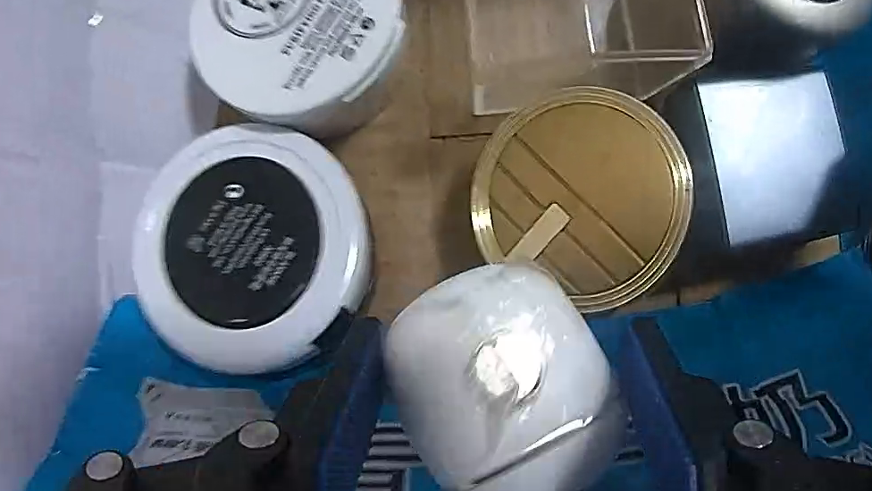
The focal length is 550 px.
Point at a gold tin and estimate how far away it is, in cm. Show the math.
Location: (581, 195)
Endpoints: (487, 141), (681, 243)
Size in pixels = sqrt((681 - 487)^2 + (243 - 141)^2) = 219 px
Physical size: about 6.2 cm
Distance from the camera = focal length * physical size / size in pixels = 550 * 6.2 / 219 = 15.6 cm
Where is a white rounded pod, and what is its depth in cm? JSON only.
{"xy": [503, 385], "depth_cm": 9.1}
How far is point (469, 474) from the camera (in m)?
0.089
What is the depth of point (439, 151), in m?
0.181
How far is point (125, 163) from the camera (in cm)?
15.1
